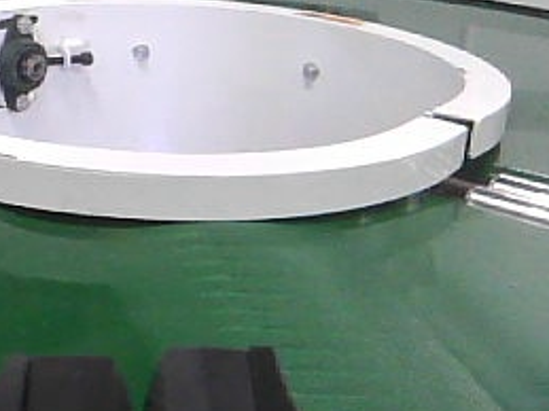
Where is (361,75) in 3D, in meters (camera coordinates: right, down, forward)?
(0.091, -0.137, 1.107)

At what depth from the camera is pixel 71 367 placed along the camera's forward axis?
11.7 centimetres

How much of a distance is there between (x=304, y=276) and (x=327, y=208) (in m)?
0.09

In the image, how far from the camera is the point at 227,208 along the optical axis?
644mm

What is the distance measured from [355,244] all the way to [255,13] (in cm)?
57.2

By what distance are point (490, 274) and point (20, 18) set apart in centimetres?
62.6

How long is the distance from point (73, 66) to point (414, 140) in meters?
0.51

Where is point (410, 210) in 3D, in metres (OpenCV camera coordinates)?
(0.090, 0.003, 0.714)

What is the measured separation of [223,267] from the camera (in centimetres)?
59.1

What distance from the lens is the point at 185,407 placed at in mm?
104

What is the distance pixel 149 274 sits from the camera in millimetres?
573

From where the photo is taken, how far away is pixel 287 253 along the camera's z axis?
0.62 metres

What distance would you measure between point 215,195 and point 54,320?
0.522ft

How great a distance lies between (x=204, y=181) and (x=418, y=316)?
15.3cm

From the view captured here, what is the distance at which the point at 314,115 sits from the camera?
1.15 m

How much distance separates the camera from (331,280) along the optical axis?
59.4 centimetres

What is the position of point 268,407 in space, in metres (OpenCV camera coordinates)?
(-0.001, 0.021, 0.109)

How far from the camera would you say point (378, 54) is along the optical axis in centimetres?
108.9
